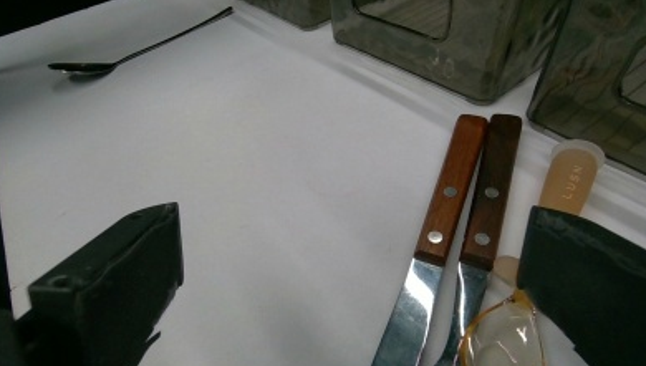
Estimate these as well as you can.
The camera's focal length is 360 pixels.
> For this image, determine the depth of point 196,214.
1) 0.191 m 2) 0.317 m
1
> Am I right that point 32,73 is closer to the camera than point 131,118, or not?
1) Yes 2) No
2
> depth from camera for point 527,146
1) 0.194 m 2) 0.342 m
1
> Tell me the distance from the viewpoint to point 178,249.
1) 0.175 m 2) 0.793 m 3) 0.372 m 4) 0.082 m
4
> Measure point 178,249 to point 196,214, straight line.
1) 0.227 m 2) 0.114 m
2
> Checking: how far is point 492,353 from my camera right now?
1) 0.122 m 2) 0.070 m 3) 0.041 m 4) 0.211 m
1
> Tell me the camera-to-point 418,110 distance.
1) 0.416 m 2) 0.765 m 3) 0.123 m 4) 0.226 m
4
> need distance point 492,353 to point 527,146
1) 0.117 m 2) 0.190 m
1
